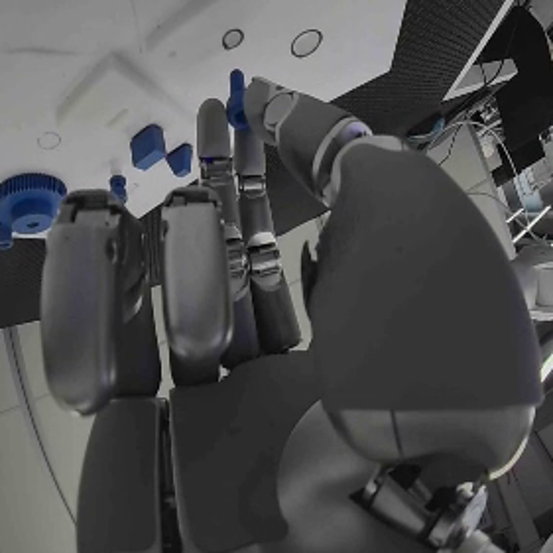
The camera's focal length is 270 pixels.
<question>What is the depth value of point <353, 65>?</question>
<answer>17.9 centimetres</answer>
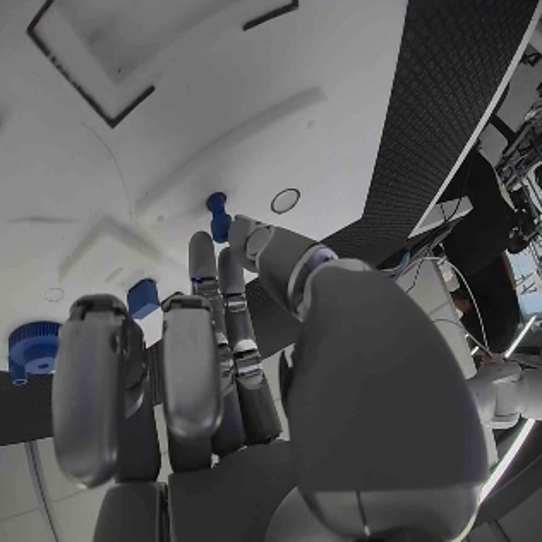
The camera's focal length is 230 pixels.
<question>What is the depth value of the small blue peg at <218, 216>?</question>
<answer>12.4 centimetres</answer>
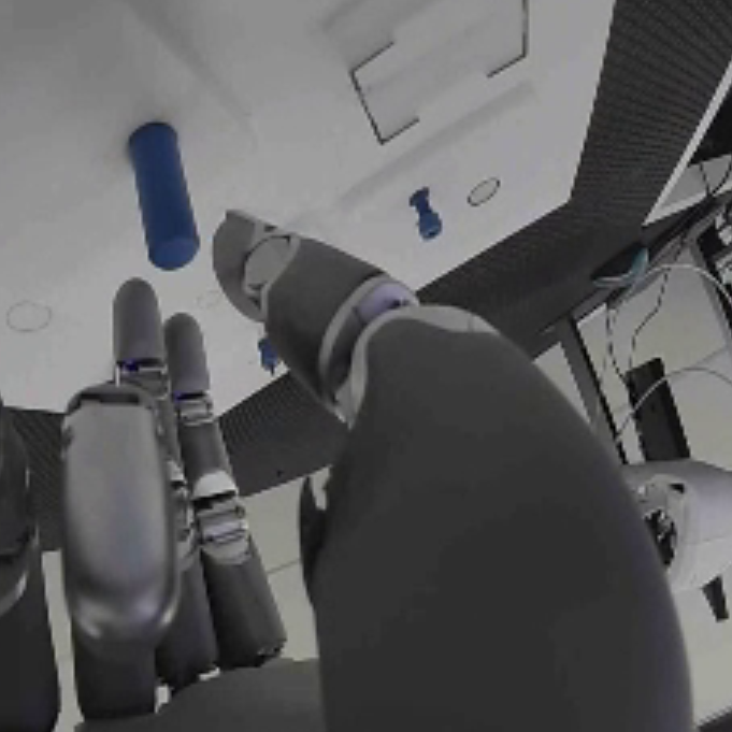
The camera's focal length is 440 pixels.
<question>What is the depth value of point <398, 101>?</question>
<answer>15.3 centimetres</answer>
